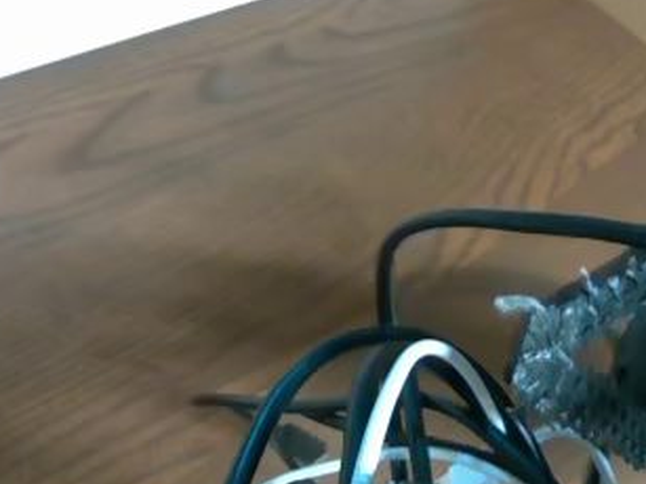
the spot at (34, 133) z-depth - 538 mm
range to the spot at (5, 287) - 455 mm
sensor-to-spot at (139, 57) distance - 617 mm
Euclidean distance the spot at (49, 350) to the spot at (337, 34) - 435 mm
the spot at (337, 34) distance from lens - 710 mm
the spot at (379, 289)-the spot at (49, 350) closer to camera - the spot at (49, 350)
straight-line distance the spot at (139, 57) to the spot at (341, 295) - 286 mm
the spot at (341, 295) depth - 514 mm
